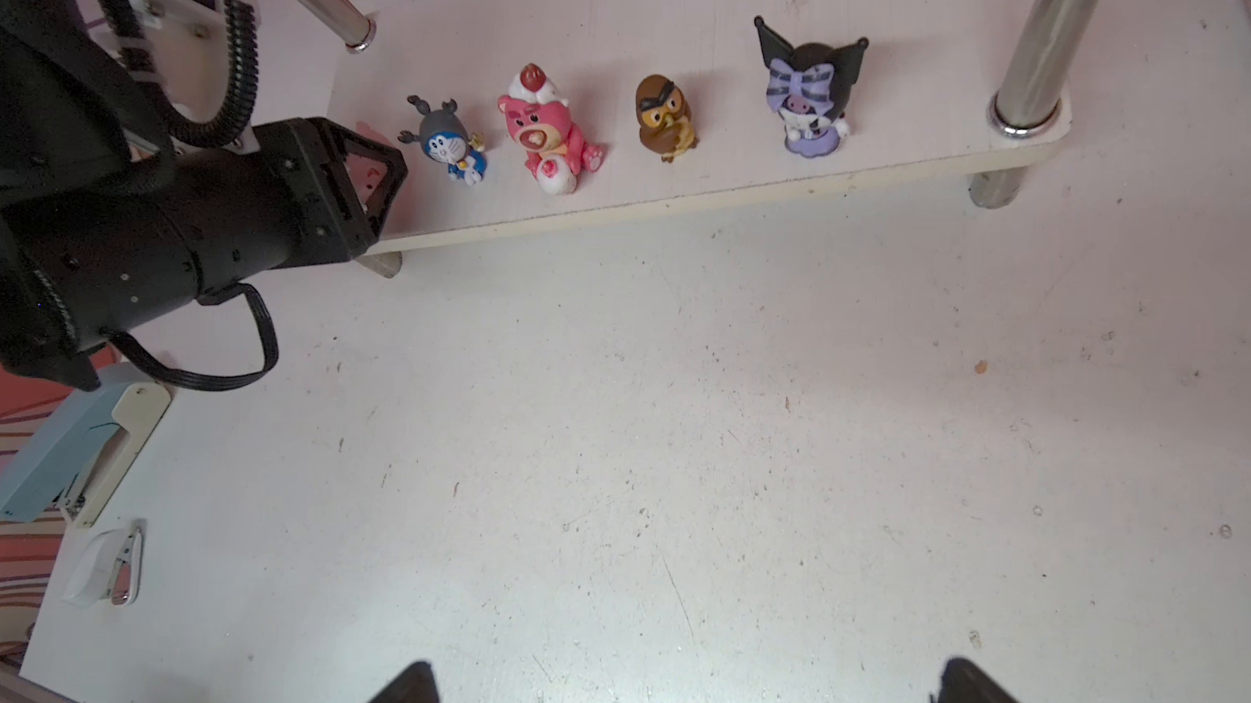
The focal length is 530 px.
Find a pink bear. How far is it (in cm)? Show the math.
Location: (548, 132)
Opposite edges: (523, 147), (571, 113)
Size in the image = sqrt((571 - 523)**2 + (147 - 113)**2) = 59 px
Real size ~ 3.3 cm
Depth = focal length * real size / size in the image = 530 * 3.3 / 59 = 29.6 cm
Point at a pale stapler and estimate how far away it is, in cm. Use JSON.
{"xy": [71, 450], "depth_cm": 46.8}
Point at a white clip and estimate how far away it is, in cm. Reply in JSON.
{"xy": [108, 568], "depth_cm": 45.1}
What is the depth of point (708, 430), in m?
0.346
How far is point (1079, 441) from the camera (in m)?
0.284
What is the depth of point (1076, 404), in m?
0.288
